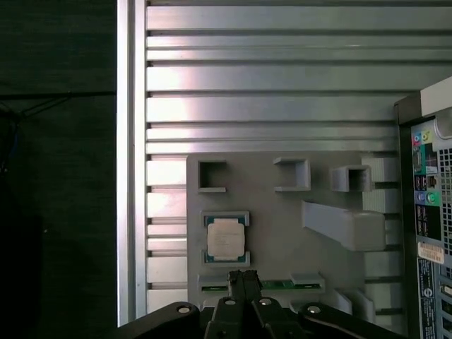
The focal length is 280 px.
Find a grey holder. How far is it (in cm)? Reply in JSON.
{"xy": [358, 229], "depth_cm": 20.5}
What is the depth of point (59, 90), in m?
1.212
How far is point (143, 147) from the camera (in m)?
0.351
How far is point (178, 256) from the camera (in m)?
0.346
